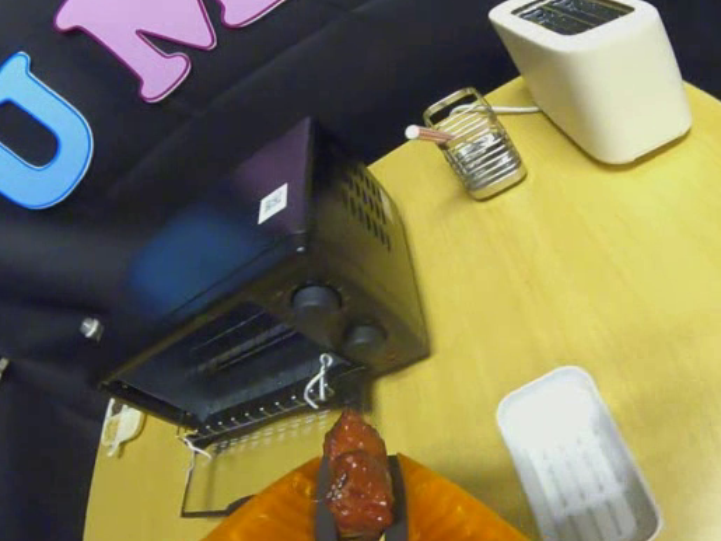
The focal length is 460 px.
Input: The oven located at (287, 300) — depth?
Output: 0.337 meters
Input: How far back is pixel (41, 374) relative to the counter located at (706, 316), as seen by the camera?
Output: 0.705 meters
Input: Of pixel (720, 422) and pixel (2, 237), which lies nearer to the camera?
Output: Pixel (720, 422)
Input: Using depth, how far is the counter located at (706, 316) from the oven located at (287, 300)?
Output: 0.317 meters
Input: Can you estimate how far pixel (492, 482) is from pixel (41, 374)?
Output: 1.166 meters
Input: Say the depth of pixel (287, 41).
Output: 0.674 meters
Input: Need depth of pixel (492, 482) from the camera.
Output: 0.298 meters
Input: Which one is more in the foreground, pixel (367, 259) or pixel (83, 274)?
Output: Pixel (367, 259)
